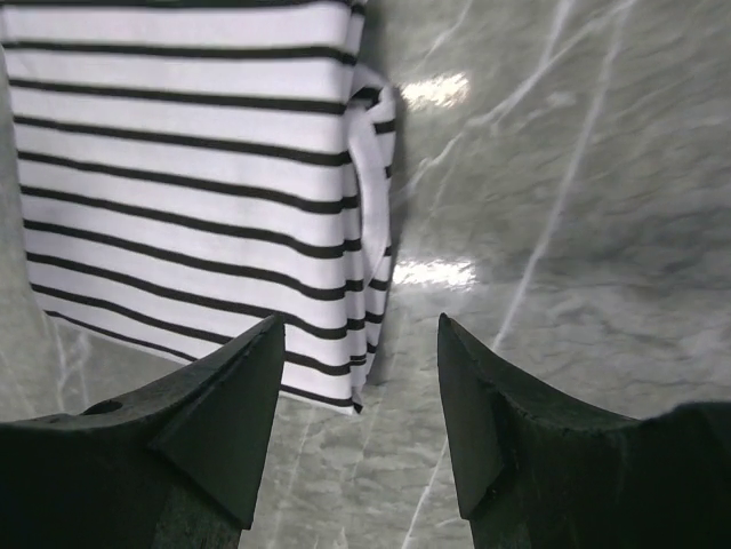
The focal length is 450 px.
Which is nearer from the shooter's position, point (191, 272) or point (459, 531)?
point (191, 272)

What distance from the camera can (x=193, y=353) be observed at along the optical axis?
23.0 centimetres

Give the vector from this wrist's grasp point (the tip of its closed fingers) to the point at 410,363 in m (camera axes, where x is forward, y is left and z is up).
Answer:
(0.071, -0.023, -0.026)

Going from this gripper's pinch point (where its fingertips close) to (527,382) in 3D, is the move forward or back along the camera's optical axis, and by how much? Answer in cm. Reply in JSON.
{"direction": "back", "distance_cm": 5.9}

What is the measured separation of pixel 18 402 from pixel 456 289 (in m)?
0.401

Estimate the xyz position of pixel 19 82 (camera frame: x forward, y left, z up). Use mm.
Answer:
(230, 183, 98)

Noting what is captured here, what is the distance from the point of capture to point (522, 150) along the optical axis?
0.171 metres

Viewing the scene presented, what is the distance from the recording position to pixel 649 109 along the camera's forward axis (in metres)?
0.152

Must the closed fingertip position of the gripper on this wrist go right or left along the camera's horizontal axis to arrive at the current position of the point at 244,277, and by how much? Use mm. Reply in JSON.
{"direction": "left", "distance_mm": 55}

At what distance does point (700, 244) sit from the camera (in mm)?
159

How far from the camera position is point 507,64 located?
0.534 feet

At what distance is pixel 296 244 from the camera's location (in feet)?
0.618

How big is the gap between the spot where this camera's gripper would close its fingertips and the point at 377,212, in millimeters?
57

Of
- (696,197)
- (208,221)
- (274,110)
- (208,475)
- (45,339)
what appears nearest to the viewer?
(208,475)

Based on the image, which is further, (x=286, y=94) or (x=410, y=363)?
(x=410, y=363)

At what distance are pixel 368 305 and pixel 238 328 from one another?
64 mm

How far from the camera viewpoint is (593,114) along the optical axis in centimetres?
15.8

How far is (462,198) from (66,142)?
7.96 inches

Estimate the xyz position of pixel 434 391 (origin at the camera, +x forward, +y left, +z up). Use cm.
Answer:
(22.1, -3.0, -5.9)

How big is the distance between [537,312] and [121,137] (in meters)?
0.209

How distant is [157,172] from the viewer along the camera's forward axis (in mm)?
213

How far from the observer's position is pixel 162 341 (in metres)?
0.235

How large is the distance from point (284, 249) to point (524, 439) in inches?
5.86

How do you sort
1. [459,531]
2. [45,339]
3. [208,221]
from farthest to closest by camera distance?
[45,339] → [459,531] → [208,221]

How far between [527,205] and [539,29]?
0.062m

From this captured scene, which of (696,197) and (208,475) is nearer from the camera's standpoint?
(208,475)

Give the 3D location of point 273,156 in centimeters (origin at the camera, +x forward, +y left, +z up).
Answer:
(18.3, 4.1, 4.7)
